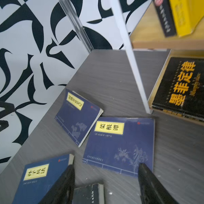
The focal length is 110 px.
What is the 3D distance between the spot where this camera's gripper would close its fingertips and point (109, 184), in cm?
21.9

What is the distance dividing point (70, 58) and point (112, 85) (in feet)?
1.069

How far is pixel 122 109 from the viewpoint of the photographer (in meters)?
0.357

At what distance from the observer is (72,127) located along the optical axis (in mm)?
396

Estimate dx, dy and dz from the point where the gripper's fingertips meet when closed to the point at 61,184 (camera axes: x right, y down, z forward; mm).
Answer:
(-28, -4, -22)

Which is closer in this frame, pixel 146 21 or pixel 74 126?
pixel 146 21

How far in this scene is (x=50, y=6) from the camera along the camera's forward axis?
0.501m

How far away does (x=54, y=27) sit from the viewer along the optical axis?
0.531 m

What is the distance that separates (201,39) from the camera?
113mm

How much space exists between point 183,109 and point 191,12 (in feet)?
0.580

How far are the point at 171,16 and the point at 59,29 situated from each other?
1.837 ft

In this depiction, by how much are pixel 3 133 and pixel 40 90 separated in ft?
0.722

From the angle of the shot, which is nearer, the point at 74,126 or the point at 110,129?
the point at 110,129

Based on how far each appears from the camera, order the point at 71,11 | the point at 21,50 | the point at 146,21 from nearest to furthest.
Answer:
1. the point at 146,21
2. the point at 21,50
3. the point at 71,11

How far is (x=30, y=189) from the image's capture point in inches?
12.98

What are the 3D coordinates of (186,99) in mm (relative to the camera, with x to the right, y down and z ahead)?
(182, -5, 238)

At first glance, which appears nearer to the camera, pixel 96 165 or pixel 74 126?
pixel 96 165

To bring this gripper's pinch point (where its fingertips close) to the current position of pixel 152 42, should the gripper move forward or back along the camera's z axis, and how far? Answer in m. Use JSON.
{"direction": "forward", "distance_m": 0.052}

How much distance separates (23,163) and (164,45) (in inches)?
21.15

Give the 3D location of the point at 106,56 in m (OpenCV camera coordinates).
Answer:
(0.023, -0.200, 0.543)

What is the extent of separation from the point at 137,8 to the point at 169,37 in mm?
349

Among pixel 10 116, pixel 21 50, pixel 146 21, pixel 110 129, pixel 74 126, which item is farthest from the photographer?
pixel 10 116

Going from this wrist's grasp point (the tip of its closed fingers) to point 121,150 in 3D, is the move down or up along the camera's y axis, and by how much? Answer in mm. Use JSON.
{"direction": "down", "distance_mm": 62}

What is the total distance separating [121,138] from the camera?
299 millimetres

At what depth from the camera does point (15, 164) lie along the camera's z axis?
1.448 feet

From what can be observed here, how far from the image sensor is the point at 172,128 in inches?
10.50

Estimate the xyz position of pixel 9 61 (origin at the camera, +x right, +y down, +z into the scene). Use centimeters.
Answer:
(-34.5, -14.3, 44.7)
